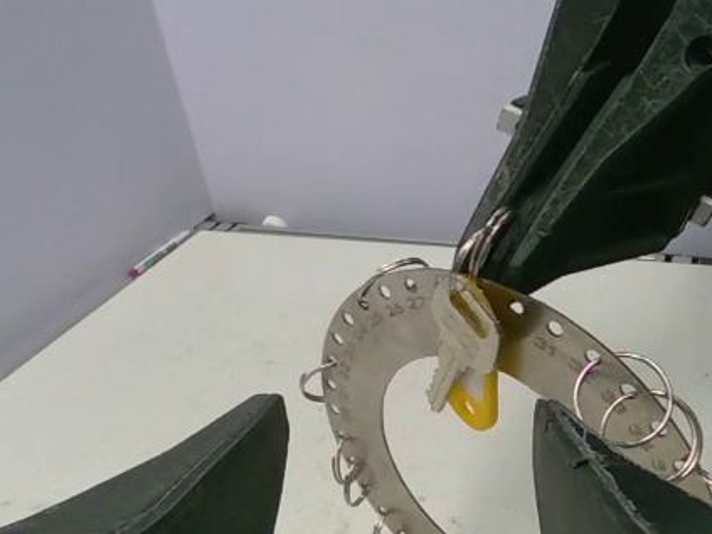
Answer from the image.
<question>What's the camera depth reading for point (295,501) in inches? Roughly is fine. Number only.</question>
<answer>22</answer>
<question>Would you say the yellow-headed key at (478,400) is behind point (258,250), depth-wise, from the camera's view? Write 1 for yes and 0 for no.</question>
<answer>0</answer>
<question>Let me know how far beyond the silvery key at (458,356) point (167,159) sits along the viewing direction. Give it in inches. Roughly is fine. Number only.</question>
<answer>34</answer>
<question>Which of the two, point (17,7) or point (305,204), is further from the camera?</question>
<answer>point (305,204)</answer>
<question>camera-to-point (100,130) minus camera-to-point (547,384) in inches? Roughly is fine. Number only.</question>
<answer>30</answer>
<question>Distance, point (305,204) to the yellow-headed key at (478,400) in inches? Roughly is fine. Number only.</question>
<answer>35</answer>
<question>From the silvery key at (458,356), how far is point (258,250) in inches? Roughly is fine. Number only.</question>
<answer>31</answer>
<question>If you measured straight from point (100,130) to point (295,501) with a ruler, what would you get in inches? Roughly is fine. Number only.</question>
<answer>23</answer>
